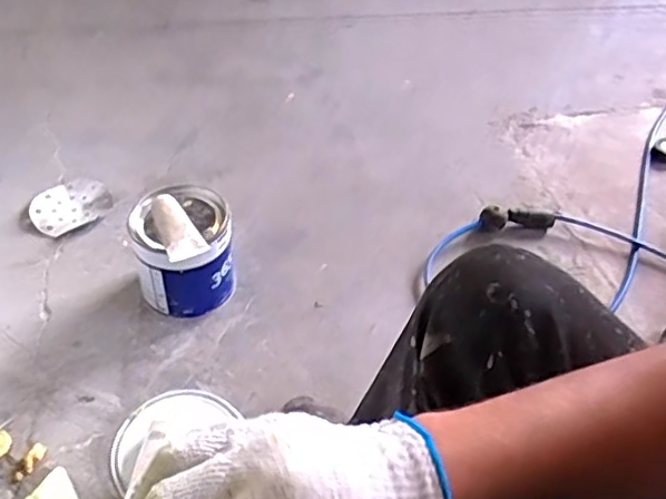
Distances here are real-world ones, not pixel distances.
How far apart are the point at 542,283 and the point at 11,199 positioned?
41.94 inches

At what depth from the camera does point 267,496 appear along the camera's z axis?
0.865 feet

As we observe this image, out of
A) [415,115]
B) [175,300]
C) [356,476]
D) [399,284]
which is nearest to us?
[356,476]

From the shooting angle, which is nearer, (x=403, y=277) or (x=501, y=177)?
(x=403, y=277)

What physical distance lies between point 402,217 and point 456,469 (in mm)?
937

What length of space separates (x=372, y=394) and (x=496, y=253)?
0.250 meters

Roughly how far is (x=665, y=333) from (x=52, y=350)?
96.0cm

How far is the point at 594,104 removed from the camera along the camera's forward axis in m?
1.709

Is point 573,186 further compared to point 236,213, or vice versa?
point 573,186

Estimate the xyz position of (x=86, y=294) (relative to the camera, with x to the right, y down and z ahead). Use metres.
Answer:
(-0.393, 0.072, 1.064)

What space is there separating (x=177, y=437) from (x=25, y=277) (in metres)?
0.530

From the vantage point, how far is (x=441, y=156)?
4.310 feet

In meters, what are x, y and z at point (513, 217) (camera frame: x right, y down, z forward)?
(0.326, -0.057, 1.200)

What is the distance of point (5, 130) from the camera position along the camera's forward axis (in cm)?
136.4

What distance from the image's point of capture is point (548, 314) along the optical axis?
465mm

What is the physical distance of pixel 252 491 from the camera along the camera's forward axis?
0.265 metres

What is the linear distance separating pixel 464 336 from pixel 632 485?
15.6cm

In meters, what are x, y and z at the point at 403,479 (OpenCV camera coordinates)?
(0.032, 0.103, 0.298)

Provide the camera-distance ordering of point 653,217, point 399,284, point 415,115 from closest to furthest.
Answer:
point 399,284
point 653,217
point 415,115

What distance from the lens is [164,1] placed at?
188.4cm

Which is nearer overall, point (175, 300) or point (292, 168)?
point (175, 300)

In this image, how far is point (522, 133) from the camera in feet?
4.733

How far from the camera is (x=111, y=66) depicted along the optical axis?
1.684 m
